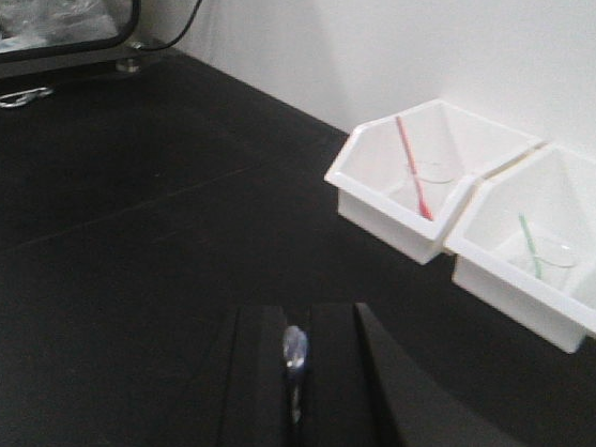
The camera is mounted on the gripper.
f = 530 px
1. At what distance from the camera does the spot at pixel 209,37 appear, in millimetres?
Approximately 1038 millimetres.
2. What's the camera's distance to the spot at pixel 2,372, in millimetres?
It's roughly 447 millimetres from the lens.
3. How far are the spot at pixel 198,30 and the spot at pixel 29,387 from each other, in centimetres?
Roughly 81.0 centimetres.
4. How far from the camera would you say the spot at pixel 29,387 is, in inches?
Estimated at 17.2 inches.
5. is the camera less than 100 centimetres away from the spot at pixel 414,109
yes
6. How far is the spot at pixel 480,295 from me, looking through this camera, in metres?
That's 0.556 metres.
